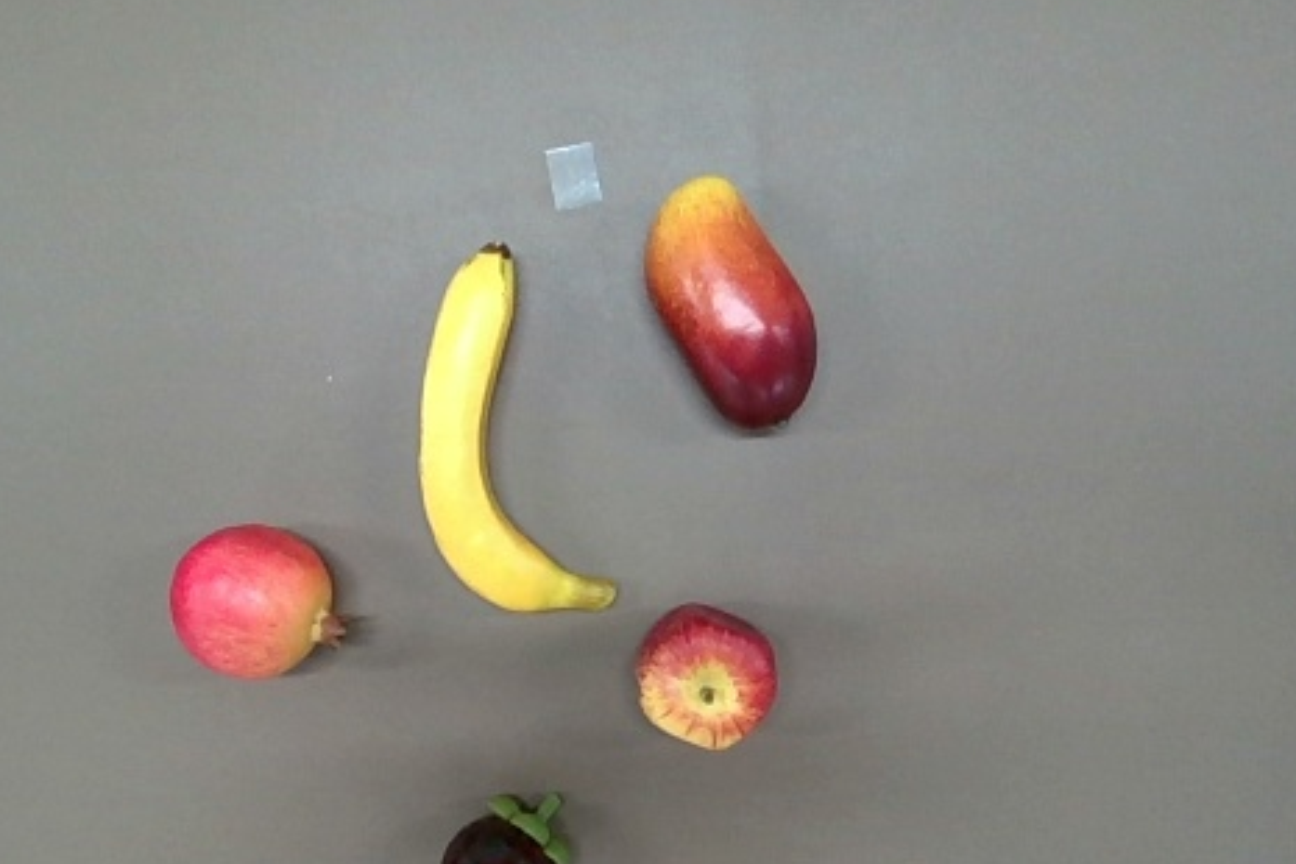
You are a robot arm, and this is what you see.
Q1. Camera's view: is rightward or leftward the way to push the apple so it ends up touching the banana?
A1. leftward

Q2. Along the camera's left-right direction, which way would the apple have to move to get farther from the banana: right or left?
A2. right

